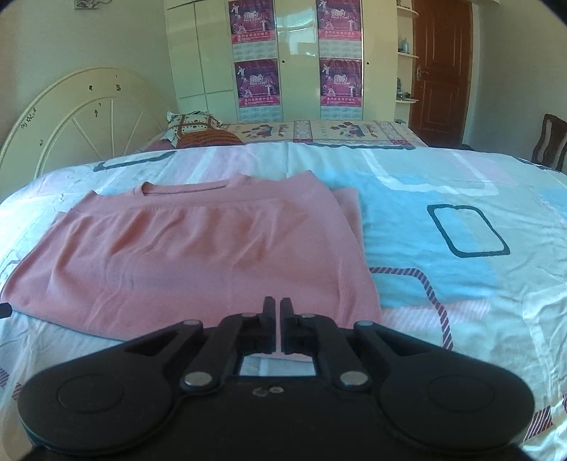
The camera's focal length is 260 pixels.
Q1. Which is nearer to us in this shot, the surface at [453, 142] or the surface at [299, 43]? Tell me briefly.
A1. Going with the surface at [299, 43].

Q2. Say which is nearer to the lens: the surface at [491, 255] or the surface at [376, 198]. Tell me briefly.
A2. The surface at [491, 255] is closer.

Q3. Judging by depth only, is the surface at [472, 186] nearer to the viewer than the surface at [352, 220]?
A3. No.

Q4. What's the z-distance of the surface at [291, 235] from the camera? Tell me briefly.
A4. I'd estimate 285 millimeters.

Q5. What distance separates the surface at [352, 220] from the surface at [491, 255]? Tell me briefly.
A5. Estimated: 185 millimeters.

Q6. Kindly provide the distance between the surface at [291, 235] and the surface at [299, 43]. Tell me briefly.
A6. Approximately 2221 millimeters.

